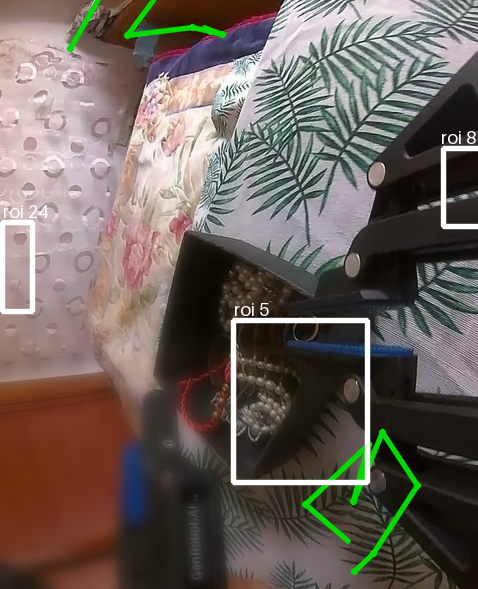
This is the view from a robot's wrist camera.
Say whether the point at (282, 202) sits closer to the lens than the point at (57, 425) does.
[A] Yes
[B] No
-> A
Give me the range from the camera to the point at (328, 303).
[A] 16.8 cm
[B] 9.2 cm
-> B
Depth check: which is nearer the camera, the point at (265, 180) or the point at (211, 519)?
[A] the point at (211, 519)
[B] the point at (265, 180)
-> A
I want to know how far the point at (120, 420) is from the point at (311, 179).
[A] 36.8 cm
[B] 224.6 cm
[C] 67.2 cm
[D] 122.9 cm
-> D
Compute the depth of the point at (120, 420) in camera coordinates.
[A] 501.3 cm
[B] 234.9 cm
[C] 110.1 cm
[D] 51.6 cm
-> C
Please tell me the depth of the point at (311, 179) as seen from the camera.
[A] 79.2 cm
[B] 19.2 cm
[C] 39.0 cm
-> B
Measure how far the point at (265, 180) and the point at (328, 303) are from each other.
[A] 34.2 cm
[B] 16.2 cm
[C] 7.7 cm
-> B
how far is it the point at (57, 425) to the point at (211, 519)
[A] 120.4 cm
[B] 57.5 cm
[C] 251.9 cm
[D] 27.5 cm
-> A
